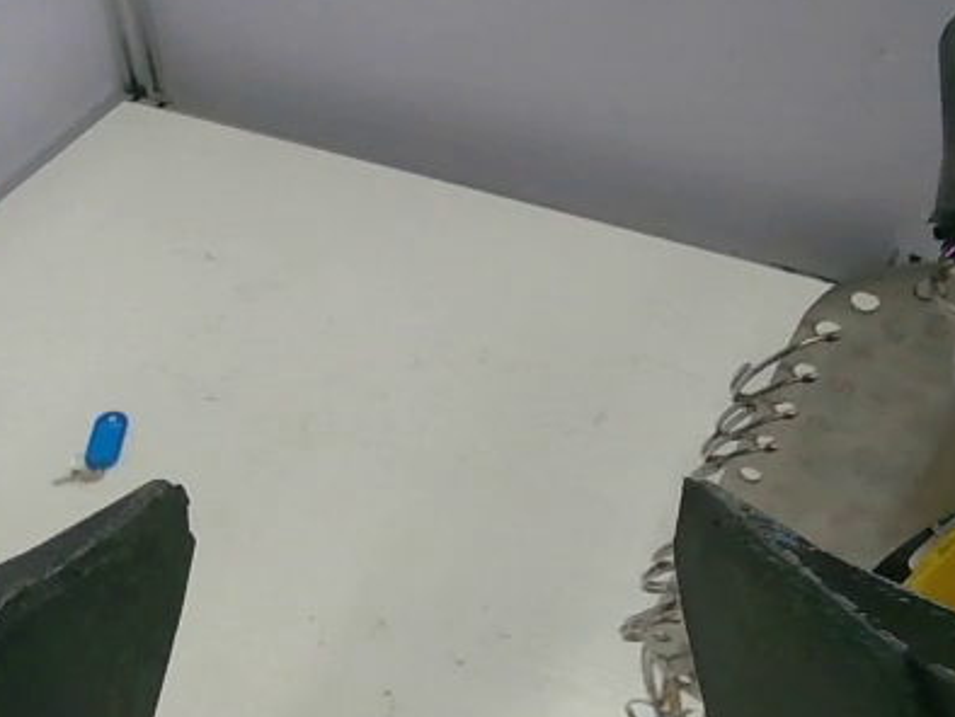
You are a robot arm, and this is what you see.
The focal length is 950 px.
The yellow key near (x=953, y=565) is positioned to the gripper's right.
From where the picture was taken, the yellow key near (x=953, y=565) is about fifteen centimetres away.
